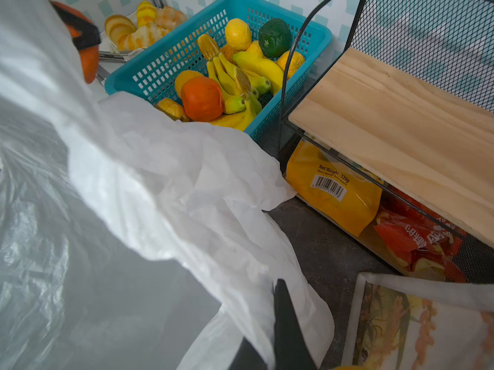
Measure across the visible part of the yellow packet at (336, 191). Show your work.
Real size ≈ 12.8 cm
Edge pixels: (288, 161), (375, 216)
Size in the image = √((375 - 288)² + (216 - 161)²) = 103 px
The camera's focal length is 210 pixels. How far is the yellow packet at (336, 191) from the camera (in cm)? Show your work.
Depth = focal length · real size / size in the image = 210 · 12.8 / 103 = 26.1 cm
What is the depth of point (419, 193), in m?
0.196
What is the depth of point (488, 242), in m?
0.180
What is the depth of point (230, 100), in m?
0.373
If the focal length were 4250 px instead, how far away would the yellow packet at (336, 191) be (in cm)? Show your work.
Depth = focal length · real size / size in the image = 4250 · 12.8 / 103 = 528.2 cm
